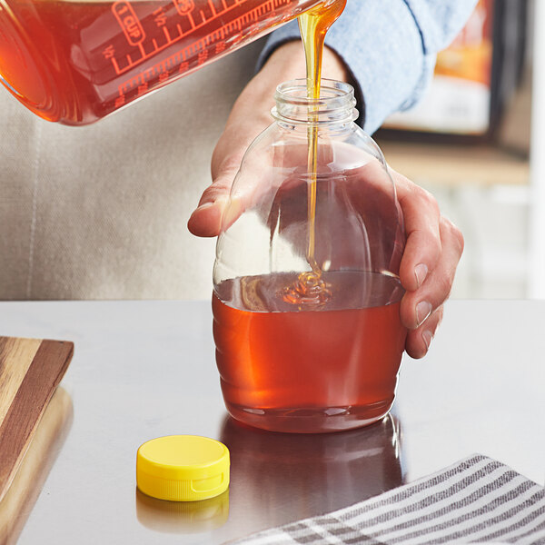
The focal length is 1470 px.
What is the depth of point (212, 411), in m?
0.750
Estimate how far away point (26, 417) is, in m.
0.709
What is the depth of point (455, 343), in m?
0.857
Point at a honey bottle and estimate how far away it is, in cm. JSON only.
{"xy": [308, 290], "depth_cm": 71.1}
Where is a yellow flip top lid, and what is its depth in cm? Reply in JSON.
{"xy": [183, 468], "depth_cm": 64.9}
